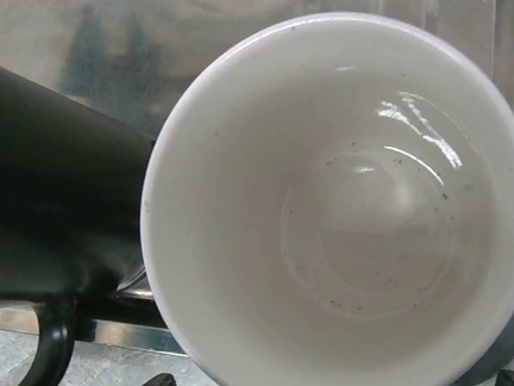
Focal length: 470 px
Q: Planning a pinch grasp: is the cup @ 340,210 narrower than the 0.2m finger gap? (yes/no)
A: yes
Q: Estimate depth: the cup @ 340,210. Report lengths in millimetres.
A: 169mm
